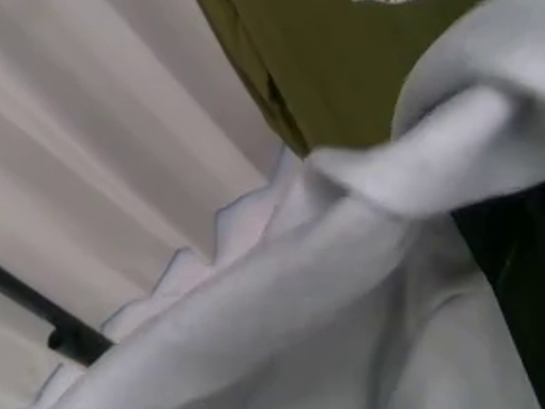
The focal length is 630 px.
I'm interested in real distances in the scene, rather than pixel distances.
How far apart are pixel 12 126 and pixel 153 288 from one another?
1.978 feet

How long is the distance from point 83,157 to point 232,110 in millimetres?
367

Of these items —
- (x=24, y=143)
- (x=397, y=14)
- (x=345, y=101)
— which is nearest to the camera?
(x=397, y=14)

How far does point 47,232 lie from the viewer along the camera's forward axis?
4.273 ft

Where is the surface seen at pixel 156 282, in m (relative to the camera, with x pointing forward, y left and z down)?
(1.574, 0.295, 0.199)

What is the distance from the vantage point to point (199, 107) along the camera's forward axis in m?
1.359

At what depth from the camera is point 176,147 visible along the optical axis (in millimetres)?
1412

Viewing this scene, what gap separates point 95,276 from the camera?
1.449 metres

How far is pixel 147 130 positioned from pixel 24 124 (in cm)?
28.5

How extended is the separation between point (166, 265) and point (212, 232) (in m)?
0.145

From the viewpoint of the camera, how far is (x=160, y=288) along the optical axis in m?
1.560

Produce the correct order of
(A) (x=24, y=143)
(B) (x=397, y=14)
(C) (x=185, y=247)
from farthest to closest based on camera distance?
(C) (x=185, y=247) > (A) (x=24, y=143) > (B) (x=397, y=14)

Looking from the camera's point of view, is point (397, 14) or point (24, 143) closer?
point (397, 14)

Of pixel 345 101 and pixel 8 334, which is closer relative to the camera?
pixel 345 101

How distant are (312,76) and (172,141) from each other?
0.667 meters

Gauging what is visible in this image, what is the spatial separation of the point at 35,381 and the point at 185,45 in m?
0.899

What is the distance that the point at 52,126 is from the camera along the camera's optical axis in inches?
45.97

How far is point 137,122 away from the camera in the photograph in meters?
1.309

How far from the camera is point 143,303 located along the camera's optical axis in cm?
154.7

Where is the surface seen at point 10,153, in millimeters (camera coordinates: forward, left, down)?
(1153, 513, -97)

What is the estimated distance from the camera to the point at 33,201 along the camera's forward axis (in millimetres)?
1241

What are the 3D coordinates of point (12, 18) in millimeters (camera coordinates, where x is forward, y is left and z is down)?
(1011, 453, -326)
